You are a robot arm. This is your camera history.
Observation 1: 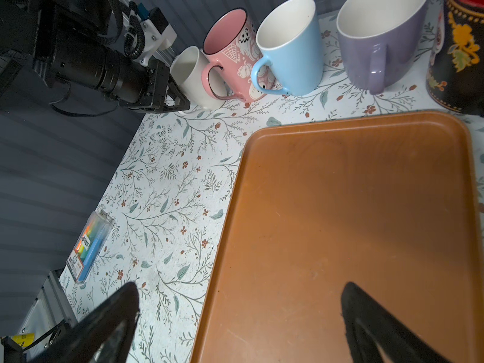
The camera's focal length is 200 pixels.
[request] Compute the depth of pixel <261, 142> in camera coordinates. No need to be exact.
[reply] 35 cm
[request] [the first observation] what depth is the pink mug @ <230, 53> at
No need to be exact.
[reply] 31 cm
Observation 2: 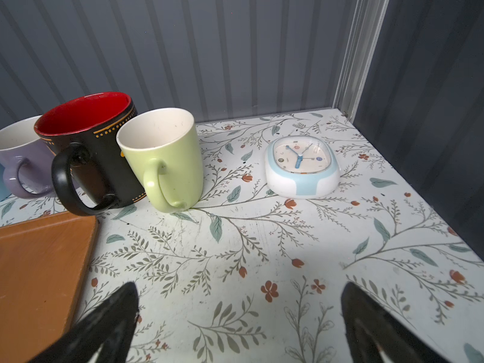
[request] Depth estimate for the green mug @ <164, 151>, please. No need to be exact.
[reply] 19 cm
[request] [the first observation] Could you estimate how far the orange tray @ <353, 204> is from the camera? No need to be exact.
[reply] 24 cm
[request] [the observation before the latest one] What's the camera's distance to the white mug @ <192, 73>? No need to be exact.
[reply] 35 cm
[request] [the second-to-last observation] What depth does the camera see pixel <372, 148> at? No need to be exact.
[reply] 25 cm
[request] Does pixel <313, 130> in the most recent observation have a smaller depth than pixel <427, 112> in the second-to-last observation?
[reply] no
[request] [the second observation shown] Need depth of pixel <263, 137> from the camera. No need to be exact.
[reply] 38 cm
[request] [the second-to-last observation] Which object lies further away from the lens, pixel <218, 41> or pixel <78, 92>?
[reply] pixel <78, 92>
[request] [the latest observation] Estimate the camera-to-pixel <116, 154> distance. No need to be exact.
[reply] 23 cm
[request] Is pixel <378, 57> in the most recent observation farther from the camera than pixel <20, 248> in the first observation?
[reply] no
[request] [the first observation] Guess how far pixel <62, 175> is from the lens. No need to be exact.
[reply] 57 cm
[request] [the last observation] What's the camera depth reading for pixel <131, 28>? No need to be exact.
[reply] 34 cm
